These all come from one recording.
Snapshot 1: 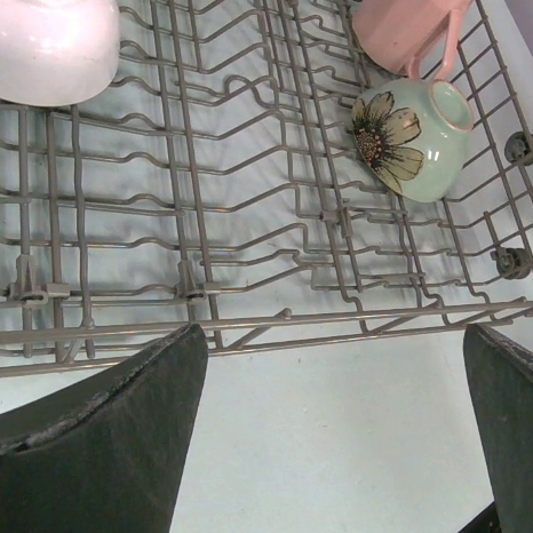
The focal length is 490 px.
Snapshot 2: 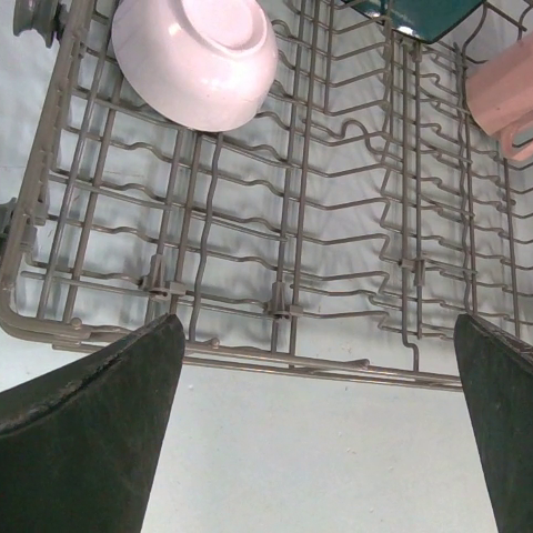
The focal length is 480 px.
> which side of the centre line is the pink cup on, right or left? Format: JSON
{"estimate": "right"}
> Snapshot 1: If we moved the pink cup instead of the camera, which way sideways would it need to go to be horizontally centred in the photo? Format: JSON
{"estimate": "left"}
